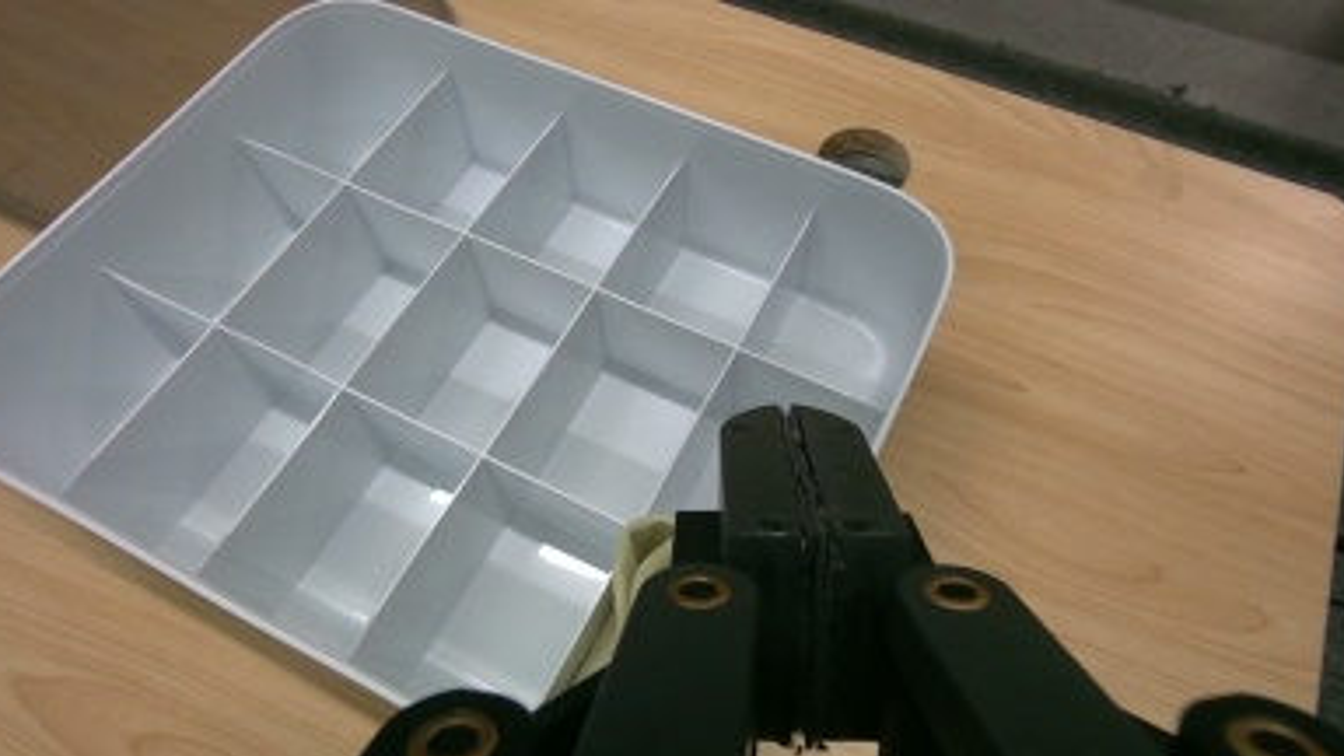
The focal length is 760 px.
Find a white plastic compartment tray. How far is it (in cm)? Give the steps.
Pixel: (383, 341)
Edge pixels: (305, 649), (565, 71)
Apparent size = √((565 - 305)² + (649 - 71)²) = 634 px
Real size ≈ 24.9 cm
Distance = focal length · real size / apparent size = 760 · 24.9 / 634 = 29.8 cm
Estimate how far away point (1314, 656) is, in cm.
29.4
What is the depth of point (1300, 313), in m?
0.364
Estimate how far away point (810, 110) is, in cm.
41.8
